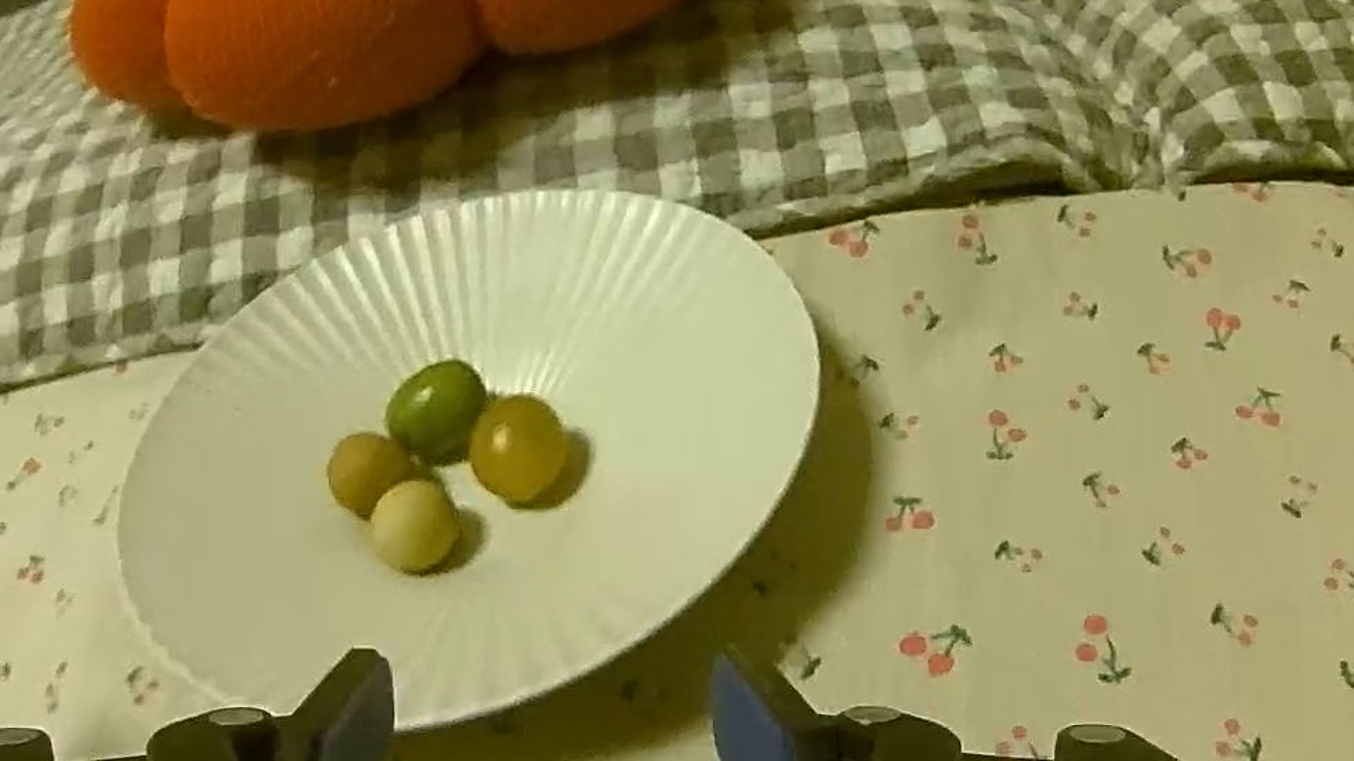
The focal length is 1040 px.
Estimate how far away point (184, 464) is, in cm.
31.1
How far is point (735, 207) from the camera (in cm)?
35.3
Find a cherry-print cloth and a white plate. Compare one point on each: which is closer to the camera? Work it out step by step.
Cherry-print cloth: at (1176, 464), depth ~ 24.9 cm
White plate: at (596, 299), depth ~ 33.3 cm
Compare the depths: 24.9 < 33.3
Closer to the camera: cherry-print cloth
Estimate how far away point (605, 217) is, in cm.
33.9
